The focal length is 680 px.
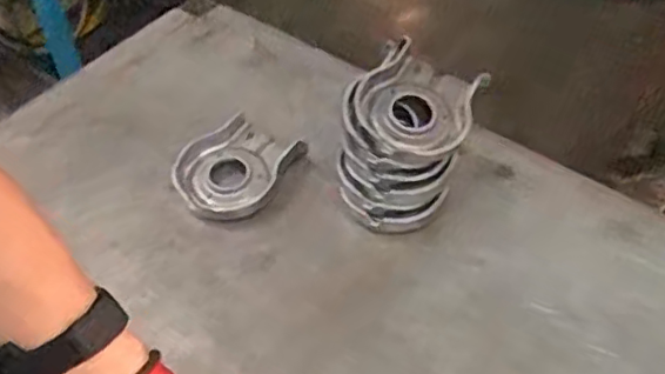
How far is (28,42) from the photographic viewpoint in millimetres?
1959

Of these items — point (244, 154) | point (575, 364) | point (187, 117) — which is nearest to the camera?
point (575, 364)

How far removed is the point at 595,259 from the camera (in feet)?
2.10

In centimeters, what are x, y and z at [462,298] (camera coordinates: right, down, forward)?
(11.7, 10.0, 61.7)

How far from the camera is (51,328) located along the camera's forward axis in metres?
0.38

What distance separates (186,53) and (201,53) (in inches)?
0.94

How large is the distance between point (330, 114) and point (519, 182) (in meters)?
0.21

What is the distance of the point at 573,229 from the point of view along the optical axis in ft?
2.17

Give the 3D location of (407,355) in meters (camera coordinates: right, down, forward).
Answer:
(0.063, 0.142, 0.577)

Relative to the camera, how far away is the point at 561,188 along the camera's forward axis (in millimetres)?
695

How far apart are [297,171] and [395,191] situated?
0.13 metres

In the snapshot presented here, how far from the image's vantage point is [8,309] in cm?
36.8

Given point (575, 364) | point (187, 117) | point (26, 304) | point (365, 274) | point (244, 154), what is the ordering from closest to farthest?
point (26, 304), point (575, 364), point (365, 274), point (244, 154), point (187, 117)

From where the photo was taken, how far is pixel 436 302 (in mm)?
614

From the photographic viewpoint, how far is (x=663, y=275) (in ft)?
2.05

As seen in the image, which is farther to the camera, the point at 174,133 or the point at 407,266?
the point at 174,133

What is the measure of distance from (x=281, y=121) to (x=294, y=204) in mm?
115

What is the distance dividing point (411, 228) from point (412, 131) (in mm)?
95

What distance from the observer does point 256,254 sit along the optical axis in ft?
2.12

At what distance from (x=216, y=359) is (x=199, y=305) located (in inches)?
2.33

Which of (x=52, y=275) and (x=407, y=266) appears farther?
(x=407, y=266)

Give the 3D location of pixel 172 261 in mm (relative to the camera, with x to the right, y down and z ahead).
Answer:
(-150, 70, 639)
